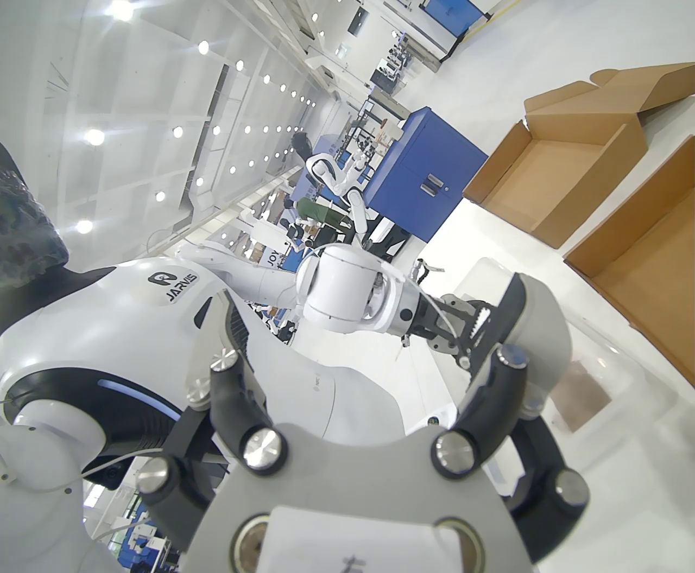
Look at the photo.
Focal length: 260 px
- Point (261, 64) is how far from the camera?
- 4.35 meters
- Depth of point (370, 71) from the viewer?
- 5.10 meters
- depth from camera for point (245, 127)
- 4.81 meters
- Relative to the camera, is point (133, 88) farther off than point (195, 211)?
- no
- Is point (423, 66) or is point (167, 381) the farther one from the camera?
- point (423, 66)
